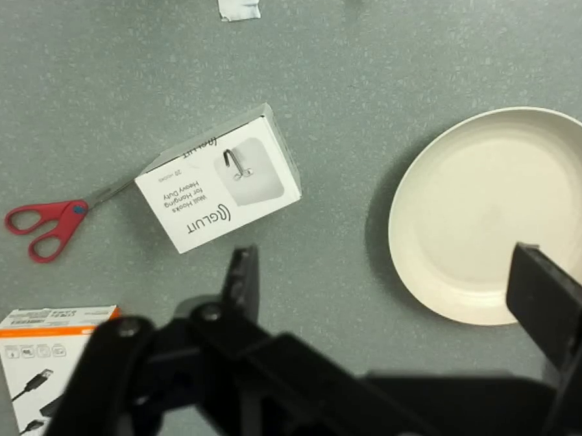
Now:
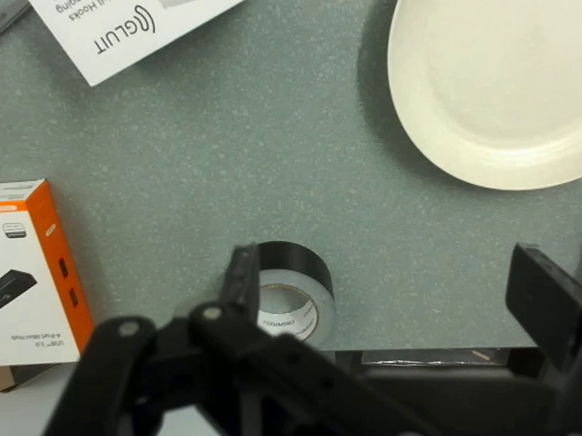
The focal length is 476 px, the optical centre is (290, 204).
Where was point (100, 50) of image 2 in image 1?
[190, 230]
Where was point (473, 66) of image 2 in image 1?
[450, 232]
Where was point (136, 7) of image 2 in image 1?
[219, 205]
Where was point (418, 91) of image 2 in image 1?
[410, 249]
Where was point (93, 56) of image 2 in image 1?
[185, 234]
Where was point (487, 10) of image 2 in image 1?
[459, 195]
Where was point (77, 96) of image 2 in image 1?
[152, 244]
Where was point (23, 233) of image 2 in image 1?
hidden
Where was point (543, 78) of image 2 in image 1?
[502, 241]
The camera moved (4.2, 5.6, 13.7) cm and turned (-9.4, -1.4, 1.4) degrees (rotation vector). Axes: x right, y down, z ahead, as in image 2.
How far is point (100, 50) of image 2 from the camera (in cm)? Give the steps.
In image 1: (190, 230)
Lens distortion: small
With the camera's turn undone = (190, 230) rotated by (9.4, 1.4, -1.4) degrees = (201, 154)
Shift in y = 154 - 50 = 104 px
Pixels from centre = 154 - 204 = -50 px
Depth = (focal length * move down - pixels from centre * move ahead) / shift = (476 * 5.6 - (-50) * 13.7) / 104 = (2665.6 - (-685)) / 104 = 3350.6 / 104 = 32.2 cm
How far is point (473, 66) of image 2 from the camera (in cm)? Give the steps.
In image 1: (450, 232)
Lens distortion: small
With the camera's turn undone = (450, 232) rotated by (9.4, 1.4, -1.4) degrees = (464, 149)
Shift in y = 149 - 66 = 83 px
Pixels from centre = 149 - 204 = -55 px
Depth = (focal length * move down - pixels from centre * move ahead) / shift = (476 * 5.6 - (-55) * 13.7) / 83 = (2665.6 - (-753.5)) / 83 = 3419.1 / 83 = 41.2 cm
